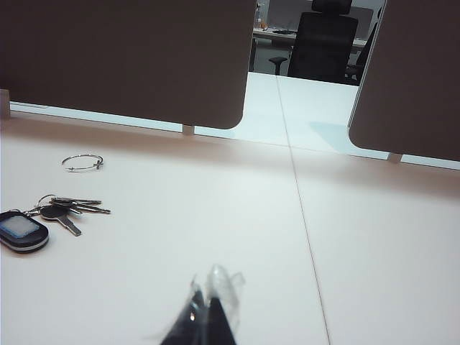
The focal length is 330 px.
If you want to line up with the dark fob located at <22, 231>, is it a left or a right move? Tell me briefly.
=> Pretty sure it's left.
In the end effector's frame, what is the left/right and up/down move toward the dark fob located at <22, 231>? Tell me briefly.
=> Move 8.2 inches to the left and 5.2 inches down.
